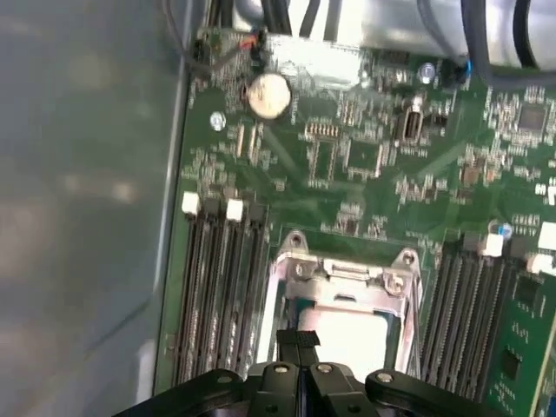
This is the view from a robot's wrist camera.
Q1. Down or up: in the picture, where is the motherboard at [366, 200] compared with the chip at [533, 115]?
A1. Down

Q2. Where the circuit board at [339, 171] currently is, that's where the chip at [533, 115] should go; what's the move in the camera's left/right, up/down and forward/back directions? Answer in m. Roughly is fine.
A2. Left by 0.09 metres; down by 0.03 metres; forward by 0.01 metres

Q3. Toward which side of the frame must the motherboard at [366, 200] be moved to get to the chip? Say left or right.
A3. Right

